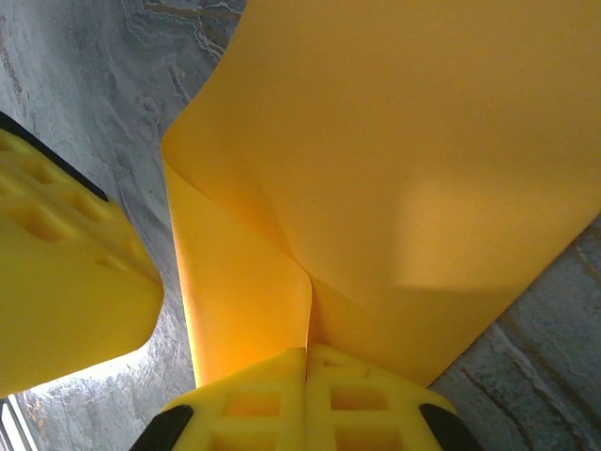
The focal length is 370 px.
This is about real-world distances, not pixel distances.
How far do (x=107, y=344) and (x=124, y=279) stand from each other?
14 mm

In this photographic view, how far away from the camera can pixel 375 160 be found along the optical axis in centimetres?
8.2

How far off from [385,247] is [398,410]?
0.033 metres

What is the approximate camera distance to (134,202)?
144 millimetres

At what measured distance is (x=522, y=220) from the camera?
2.61 inches

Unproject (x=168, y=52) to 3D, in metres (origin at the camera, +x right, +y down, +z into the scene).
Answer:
(-0.046, -0.060, 0.126)

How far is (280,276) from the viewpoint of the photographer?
9.8cm

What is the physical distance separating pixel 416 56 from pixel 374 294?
52mm

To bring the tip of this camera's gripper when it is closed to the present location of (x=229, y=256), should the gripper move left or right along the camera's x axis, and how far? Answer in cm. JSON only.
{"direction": "left", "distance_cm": 2.2}

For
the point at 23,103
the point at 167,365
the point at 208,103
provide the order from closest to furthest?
the point at 208,103, the point at 167,365, the point at 23,103

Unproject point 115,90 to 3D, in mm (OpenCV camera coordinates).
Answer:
(-76, -55, 149)

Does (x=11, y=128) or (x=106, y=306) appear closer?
(x=106, y=306)

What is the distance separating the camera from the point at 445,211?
7.4 cm

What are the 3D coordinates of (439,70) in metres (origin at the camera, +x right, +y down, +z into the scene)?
(0.028, -0.031, 0.073)

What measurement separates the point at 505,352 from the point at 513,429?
0.048 feet

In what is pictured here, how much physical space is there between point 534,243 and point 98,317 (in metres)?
0.084

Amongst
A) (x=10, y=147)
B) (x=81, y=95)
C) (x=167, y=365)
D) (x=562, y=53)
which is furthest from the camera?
(x=81, y=95)

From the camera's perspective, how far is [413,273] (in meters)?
0.078

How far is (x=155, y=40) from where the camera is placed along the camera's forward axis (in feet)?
0.427

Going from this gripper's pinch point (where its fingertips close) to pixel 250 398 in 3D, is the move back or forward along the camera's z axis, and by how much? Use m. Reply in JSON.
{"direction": "back", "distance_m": 0.022}

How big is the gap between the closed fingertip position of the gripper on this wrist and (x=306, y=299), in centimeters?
1.7

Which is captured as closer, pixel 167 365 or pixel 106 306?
pixel 106 306

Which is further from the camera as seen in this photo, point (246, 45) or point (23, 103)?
point (23, 103)

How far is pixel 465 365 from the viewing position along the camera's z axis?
7.4 centimetres

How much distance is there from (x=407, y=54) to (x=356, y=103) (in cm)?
1.4

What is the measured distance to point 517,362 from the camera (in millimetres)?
68

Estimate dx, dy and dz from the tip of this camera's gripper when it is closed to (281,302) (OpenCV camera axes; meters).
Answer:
(-0.007, -0.015, 0.005)
